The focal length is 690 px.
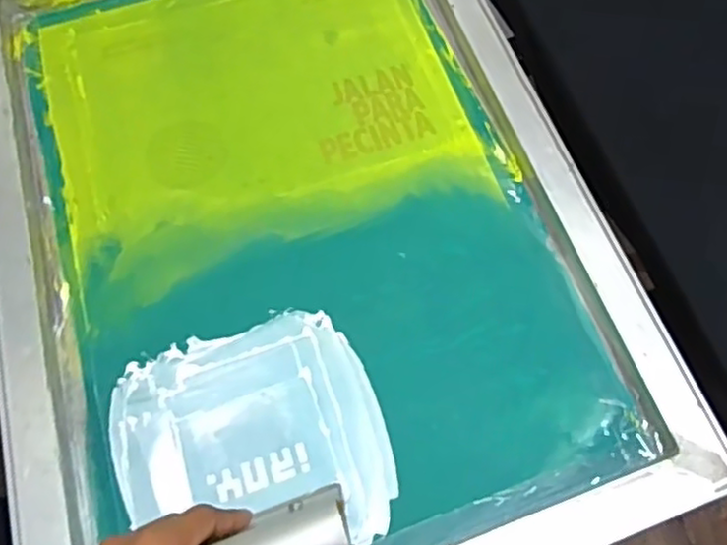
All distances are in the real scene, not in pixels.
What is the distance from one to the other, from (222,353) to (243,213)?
122 mm

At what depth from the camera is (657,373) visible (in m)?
0.487

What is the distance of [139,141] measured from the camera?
0.640m

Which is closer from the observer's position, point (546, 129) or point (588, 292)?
point (588, 292)

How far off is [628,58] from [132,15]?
0.516m

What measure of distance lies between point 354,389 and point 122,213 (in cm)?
25.0

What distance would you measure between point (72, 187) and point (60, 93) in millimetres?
106

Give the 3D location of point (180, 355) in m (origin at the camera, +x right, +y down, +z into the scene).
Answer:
(-0.137, 0.063, 0.547)

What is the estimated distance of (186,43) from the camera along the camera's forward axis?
0.689 m

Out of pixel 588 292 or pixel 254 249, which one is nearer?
pixel 588 292

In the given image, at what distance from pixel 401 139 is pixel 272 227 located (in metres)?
0.141

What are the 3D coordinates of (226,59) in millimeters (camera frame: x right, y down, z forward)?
(-127, -202, 674)

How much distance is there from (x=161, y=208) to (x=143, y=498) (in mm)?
236

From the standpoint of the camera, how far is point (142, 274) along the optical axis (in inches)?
22.84

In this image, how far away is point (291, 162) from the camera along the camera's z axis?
61.6 cm

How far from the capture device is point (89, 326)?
0.564 metres

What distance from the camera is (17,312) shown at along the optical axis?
1.803 feet

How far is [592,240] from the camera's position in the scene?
0.537m

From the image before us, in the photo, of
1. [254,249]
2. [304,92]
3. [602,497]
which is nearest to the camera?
[602,497]

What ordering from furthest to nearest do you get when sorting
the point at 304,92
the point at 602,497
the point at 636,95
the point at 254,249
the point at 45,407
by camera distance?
the point at 636,95
the point at 304,92
the point at 254,249
the point at 45,407
the point at 602,497

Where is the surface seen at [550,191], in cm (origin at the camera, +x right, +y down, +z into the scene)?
(15.5, -6.7, 55.6)

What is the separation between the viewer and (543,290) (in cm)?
54.8

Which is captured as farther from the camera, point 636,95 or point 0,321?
point 636,95
